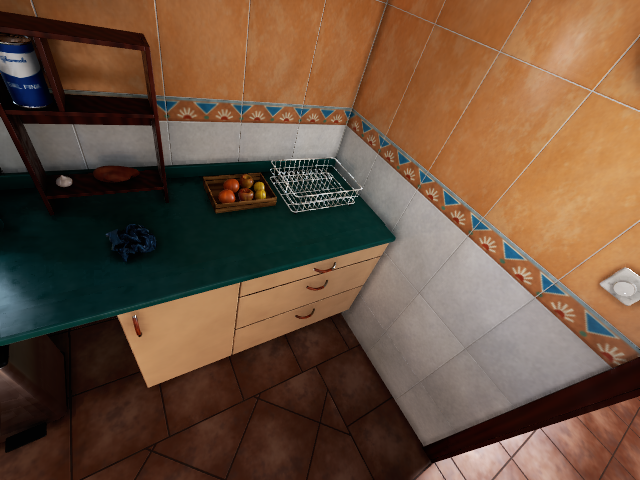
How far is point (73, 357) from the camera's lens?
1.54 metres

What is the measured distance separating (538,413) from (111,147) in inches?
78.62

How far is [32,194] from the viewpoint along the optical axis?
112.6 centimetres

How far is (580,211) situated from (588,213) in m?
0.02

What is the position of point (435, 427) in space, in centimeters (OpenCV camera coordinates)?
(63.2, 102.6, 157.2)

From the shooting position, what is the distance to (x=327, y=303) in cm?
178.3

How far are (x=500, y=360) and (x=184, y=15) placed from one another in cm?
179.1

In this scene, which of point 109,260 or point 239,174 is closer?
point 109,260

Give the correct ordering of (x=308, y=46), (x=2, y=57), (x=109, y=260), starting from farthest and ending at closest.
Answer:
(x=308, y=46)
(x=109, y=260)
(x=2, y=57)

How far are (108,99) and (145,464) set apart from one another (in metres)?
1.56

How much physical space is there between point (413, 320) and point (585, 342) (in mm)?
727

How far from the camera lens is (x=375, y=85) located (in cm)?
147.8

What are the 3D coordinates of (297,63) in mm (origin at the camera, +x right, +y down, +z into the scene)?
(-104, -815, 1326)

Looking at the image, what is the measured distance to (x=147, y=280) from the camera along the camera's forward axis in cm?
99.9

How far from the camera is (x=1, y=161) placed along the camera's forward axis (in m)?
1.05

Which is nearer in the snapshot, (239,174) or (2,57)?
(2,57)

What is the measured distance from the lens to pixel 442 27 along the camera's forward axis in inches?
44.79

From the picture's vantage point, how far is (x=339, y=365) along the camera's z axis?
1.89m

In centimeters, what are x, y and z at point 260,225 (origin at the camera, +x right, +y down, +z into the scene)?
(-27.7, -6.7, 133.7)

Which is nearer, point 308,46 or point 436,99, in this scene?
point 436,99

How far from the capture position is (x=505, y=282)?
1.11m

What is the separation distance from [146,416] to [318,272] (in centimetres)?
113.0

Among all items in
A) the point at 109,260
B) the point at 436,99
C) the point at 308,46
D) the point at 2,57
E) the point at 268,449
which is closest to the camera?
the point at 2,57
